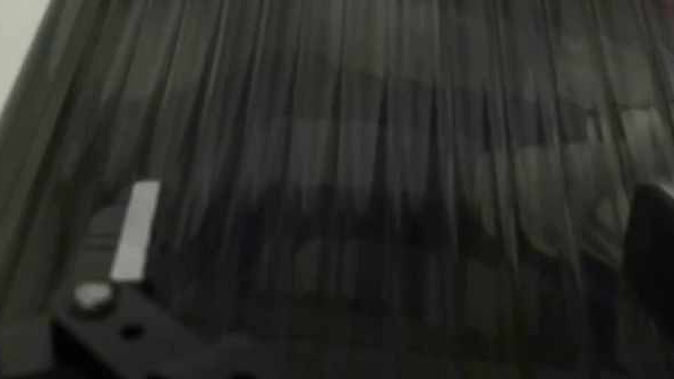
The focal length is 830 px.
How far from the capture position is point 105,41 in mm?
237

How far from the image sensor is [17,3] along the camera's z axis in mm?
243

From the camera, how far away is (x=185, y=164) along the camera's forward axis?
0.695 ft

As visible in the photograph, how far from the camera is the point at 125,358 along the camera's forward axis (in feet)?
0.339

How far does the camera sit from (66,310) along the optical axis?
11.1cm

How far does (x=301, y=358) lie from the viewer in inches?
7.24

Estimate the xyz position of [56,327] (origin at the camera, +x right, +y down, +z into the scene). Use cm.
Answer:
(-3.8, 1.9, 11.1)

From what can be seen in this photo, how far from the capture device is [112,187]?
0.207 metres

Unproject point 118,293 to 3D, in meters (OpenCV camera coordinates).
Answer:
(-0.030, 0.014, 0.114)

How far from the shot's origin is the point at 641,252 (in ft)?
0.548

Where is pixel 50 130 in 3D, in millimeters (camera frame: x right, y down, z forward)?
(-77, -16, 215)

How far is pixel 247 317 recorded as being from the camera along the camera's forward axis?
0.618ft
